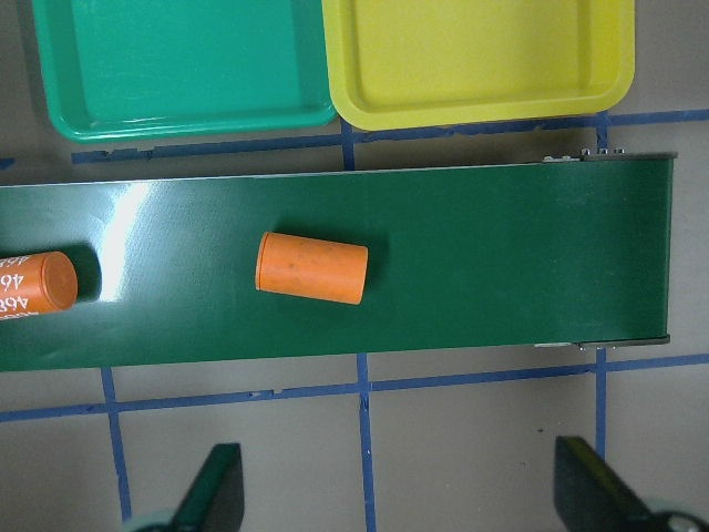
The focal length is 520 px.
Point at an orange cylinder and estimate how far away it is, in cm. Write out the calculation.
Position in the image: (301, 266)
Edge pixels: (257, 260), (364, 276)
Apparent size = sqrt((364 - 257)^2 + (276 - 260)^2) = 108 px
Physical size ≈ 8.1 cm
Depth = focal length * physical size / apparent size = 520 * 8.1 / 108 = 39.0 cm
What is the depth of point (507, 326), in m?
0.428
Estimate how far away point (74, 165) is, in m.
0.464
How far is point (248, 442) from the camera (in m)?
0.513
